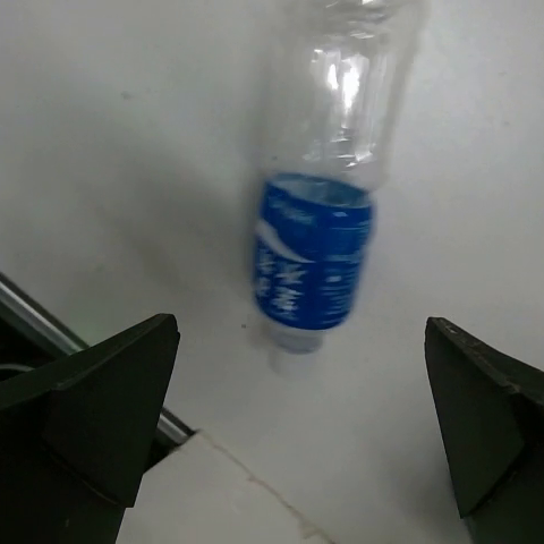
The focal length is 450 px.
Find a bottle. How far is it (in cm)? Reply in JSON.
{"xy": [341, 53], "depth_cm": 24.1}
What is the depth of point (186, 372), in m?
0.308
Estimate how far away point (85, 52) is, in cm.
23.1
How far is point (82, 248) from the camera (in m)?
0.270
